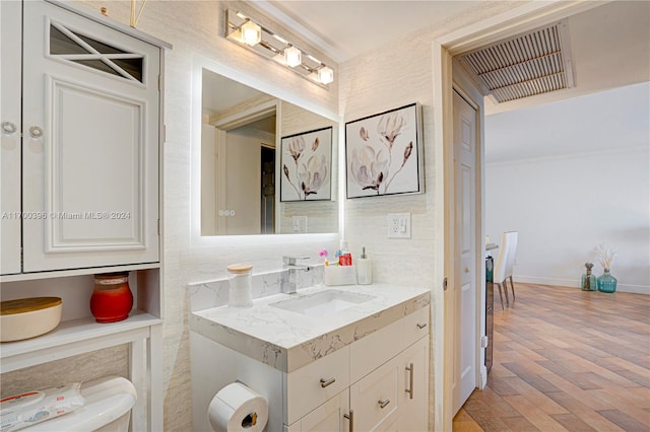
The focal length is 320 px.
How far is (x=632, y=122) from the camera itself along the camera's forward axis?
156 inches

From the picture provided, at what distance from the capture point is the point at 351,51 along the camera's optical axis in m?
1.97

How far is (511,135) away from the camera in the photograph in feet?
14.8

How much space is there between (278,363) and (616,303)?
570 centimetres

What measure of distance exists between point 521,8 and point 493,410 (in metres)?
2.27

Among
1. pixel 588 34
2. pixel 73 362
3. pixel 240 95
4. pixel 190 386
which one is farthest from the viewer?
pixel 588 34

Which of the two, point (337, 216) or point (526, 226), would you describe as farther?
point (526, 226)

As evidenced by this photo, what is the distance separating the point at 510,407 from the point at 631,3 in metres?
2.35

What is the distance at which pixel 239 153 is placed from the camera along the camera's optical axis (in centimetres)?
154

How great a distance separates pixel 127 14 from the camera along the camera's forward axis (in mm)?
1139

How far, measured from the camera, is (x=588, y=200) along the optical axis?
18.3 feet

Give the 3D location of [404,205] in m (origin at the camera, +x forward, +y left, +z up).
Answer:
(1.79, -0.44, 0.06)

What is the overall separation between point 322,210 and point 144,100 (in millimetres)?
1143

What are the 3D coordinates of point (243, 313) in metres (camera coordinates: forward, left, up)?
(1.26, 0.32, -0.38)

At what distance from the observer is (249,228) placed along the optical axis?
1.54m

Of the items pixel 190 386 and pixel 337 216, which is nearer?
pixel 190 386

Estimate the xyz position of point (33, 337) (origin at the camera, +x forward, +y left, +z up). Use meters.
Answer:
(0.82, 0.75, -0.31)

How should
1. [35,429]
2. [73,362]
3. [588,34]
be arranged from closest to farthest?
1. [35,429]
2. [73,362]
3. [588,34]

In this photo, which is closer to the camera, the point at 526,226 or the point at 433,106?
the point at 433,106

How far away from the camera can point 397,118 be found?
1.75 m

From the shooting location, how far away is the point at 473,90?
227 centimetres

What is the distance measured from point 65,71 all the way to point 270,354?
957 millimetres

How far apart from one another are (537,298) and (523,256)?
1488mm
